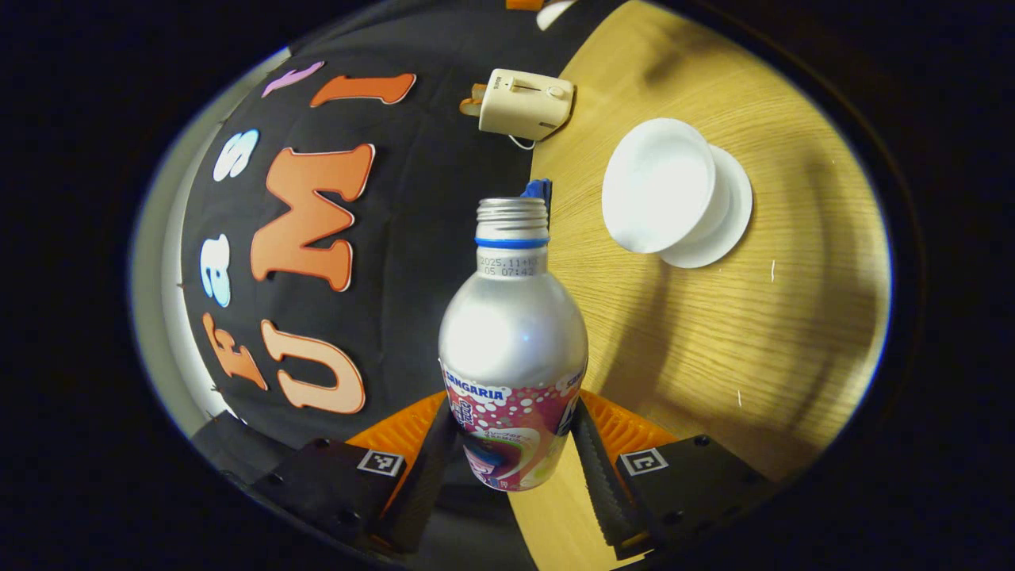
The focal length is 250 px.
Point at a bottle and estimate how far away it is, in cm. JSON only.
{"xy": [512, 343], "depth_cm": 8.4}
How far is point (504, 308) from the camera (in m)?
0.088
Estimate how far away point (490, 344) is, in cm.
8.5
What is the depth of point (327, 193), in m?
0.452
